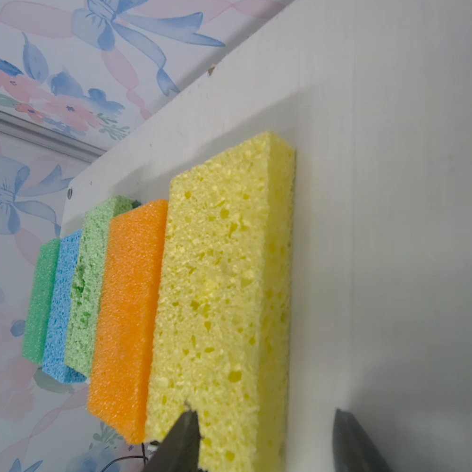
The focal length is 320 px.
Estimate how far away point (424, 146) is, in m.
0.096
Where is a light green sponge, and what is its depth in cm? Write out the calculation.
Location: (92, 252)
Edges: (69, 366), (112, 197)
Apparent size = √((112 - 69)² + (366 - 197)²) = 174 px
Physical size ≈ 12.1 cm
Distance from the camera = focal length × physical size / apparent size = 320 × 12.1 / 174 = 22.3 cm
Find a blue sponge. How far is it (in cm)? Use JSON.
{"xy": [57, 370], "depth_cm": 26.6}
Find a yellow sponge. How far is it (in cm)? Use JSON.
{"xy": [221, 335], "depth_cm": 12.2}
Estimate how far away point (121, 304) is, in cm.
18.5
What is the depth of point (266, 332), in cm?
11.2
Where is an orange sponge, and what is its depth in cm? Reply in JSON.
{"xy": [123, 347], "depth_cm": 17.4}
